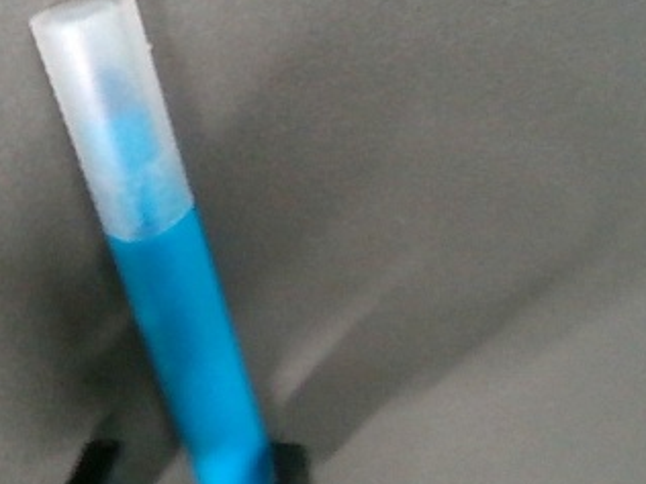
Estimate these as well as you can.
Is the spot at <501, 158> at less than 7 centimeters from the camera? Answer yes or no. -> no
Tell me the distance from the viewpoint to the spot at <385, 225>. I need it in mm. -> roughly 150 millimeters
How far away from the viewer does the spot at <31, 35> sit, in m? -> roughly 0.113 meters
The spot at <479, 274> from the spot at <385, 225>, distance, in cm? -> roughly 2.5 centimeters
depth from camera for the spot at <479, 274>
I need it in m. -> roughly 0.163 meters
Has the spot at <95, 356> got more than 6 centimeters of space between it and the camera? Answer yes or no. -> yes
